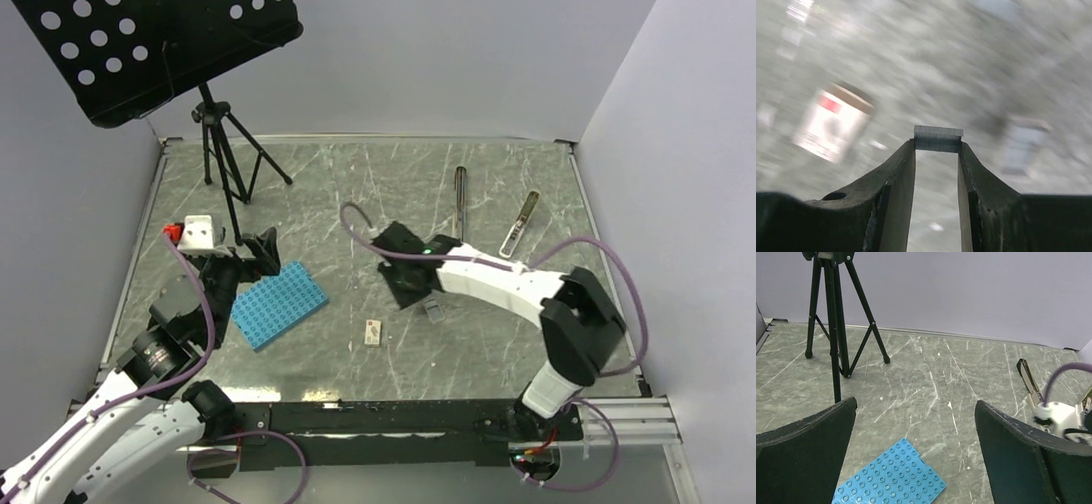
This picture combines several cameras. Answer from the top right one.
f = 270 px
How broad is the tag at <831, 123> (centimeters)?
4.2 cm or so.

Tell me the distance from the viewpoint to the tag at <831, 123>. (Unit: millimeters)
I'd say 188 mm.

